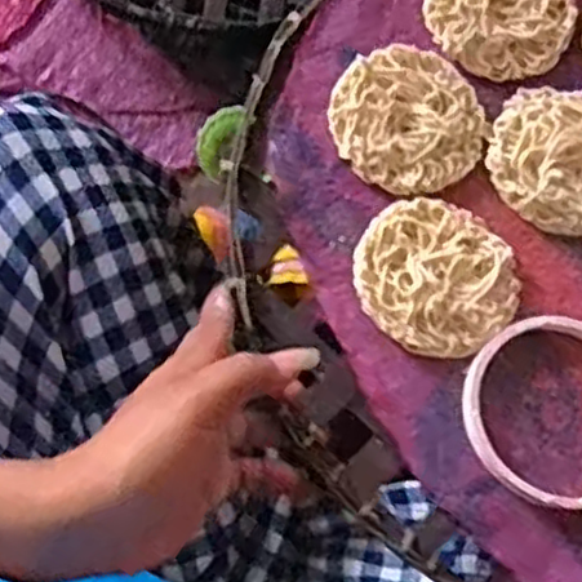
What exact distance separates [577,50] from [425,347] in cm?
18.5

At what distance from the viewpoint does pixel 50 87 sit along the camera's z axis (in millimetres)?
686

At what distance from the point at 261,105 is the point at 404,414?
16.7cm

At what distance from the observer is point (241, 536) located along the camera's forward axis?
0.51 m

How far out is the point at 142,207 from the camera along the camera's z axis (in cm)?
49.0

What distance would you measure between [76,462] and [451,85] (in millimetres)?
270

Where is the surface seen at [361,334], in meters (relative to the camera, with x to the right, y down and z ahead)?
(0.033, 0.021, 0.440)

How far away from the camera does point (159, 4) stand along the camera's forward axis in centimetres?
66.1

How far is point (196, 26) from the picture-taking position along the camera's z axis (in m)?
0.66

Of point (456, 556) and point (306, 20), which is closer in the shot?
point (456, 556)

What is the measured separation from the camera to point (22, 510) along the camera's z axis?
0.33 meters

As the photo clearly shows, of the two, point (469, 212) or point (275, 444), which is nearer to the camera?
point (275, 444)

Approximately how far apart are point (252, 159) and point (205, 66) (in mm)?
263

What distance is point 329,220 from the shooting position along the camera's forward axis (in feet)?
1.49

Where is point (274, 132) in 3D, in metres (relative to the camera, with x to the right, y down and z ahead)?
(-0.008, -0.079, 0.455)

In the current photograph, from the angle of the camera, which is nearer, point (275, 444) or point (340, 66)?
point (275, 444)

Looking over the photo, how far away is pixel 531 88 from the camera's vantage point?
488 millimetres

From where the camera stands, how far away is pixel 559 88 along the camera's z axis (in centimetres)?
49.0

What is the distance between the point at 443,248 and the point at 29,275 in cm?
20.1

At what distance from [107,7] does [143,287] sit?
0.939ft

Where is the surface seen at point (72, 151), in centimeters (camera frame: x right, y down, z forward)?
(-11.4, -7.3, 47.4)
